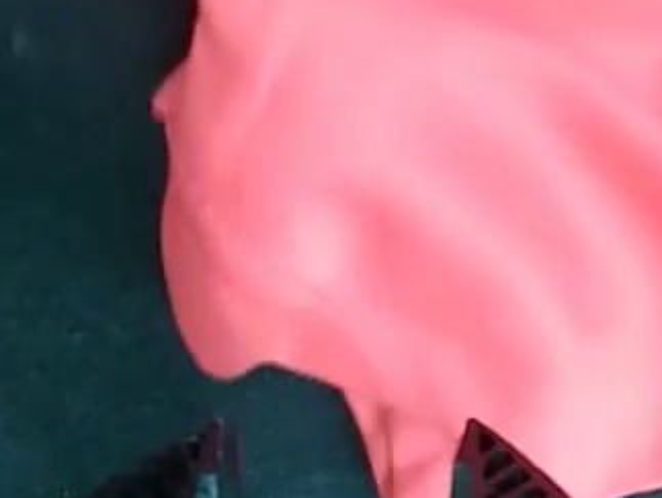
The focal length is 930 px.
Input: whether the spot at pixel (369,445) is farther from the viewer than the spot at pixel (652,138)
True or false?
Output: True.
Input: What depth would a depth sensor at the camera report for the spot at pixel (91,451), in centimeters? Answer in a sentence.
Output: Along the camera's viewing axis, the spot at pixel (91,451) is 20.0 centimeters out.
Input: Could you estimate how far the spot at pixel (306,162) is from the camera, in centimeters? Answer in a sentence.
Output: The depth at the spot at pixel (306,162) is 15.4 centimeters.
Input: what is distance of the spot at pixel (341,148) to the camera
Report lengths in centimeters. Answer in a sentence.
Output: Relative to the camera, the spot at pixel (341,148) sits at a depth of 15.3 centimeters.
Input: What's the length of the vector from the spot at pixel (369,445) to the spot at pixel (306,162), in centimeters? Answer in a sentence.
Output: In the real scene, the spot at pixel (369,445) and the spot at pixel (306,162) are separated by 6.7 centimeters, point to point.
